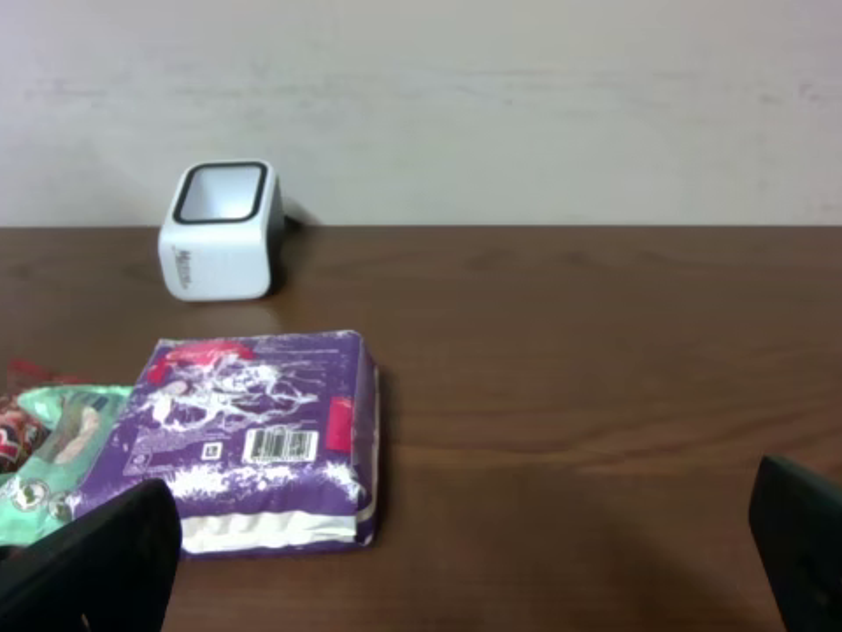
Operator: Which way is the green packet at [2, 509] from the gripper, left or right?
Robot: left
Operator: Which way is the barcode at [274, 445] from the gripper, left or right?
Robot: left
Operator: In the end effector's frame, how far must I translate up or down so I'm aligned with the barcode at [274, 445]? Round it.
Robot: 9 centimetres down
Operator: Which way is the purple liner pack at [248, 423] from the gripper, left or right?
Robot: left
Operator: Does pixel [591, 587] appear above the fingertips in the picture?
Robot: no
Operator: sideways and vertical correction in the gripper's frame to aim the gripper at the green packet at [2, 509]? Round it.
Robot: 20 centimetres left, 11 centimetres down
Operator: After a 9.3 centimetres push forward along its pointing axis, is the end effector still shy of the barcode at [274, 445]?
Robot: yes
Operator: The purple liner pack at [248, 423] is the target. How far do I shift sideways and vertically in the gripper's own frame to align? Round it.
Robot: 10 centimetres left, 9 centimetres down
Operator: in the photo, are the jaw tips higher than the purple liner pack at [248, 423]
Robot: no
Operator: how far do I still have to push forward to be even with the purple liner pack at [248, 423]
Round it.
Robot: 15 centimetres
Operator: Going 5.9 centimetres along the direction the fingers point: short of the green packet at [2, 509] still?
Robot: yes
